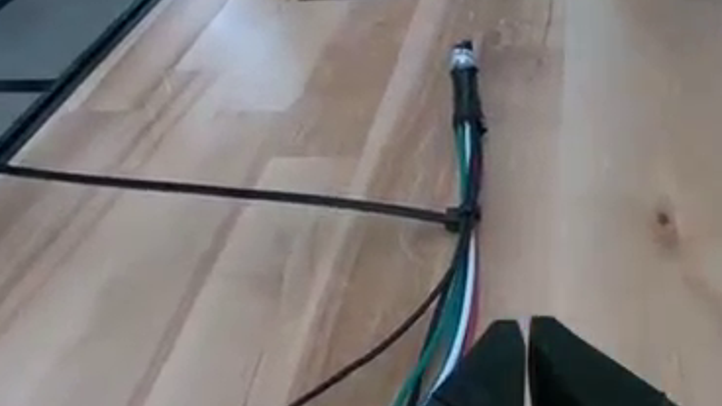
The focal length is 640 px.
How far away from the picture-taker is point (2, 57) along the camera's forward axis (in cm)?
236.5

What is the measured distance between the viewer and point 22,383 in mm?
241

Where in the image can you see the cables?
(458, 255)

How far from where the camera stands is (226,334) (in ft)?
0.768

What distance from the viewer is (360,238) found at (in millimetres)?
253

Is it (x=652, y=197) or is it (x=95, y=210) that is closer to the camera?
(x=652, y=197)

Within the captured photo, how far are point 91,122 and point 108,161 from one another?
4.2 cm

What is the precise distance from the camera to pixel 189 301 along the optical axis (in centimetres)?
25.1

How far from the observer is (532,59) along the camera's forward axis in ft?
1.038

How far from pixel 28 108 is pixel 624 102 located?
323mm

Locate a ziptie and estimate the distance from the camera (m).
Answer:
(226,193), 0.291 m

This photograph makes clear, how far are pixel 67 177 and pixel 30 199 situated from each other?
18mm

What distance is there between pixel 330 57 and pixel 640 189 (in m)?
0.190

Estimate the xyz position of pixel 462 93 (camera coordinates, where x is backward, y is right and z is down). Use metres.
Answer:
(-0.293, 0.048, -0.051)

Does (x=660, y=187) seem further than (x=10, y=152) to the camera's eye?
No

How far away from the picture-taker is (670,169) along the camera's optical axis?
0.240 meters

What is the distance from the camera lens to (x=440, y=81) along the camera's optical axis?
320mm

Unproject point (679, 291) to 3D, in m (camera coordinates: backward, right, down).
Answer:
(-0.199, 0.107, 0.030)

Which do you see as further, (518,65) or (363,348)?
(518,65)
